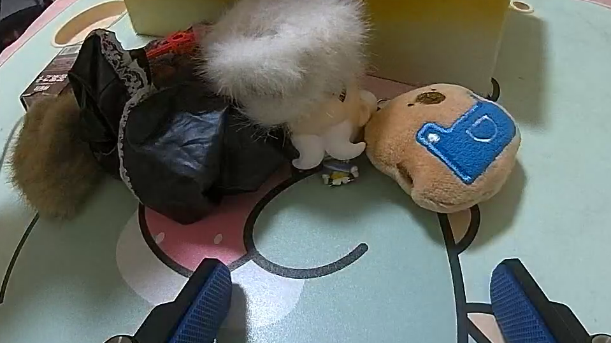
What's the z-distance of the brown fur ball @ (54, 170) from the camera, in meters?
0.121 meters
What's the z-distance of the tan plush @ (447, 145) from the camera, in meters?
0.121 meters
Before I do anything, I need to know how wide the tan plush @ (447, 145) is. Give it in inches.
1.9 inches
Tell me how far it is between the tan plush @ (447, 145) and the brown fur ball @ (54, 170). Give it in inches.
5.9 inches
